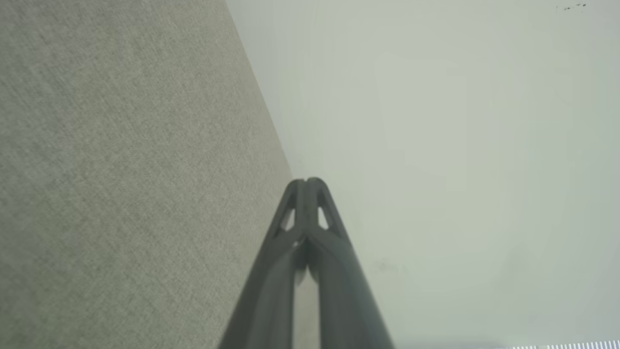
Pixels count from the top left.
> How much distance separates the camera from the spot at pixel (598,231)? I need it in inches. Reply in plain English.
The spot at pixel (598,231) is at a depth of 29.4 inches.
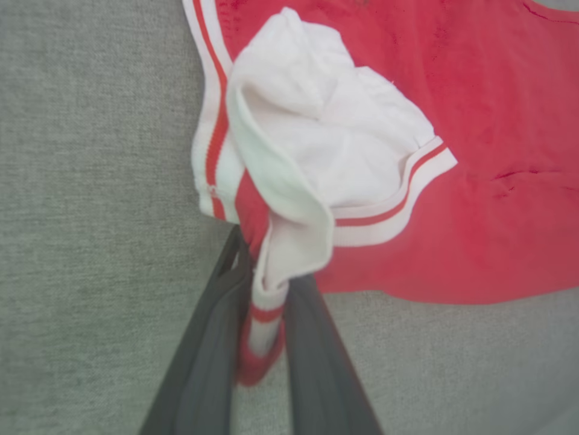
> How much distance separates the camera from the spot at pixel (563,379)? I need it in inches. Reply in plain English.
The spot at pixel (563,379) is at a depth of 9.4 inches.
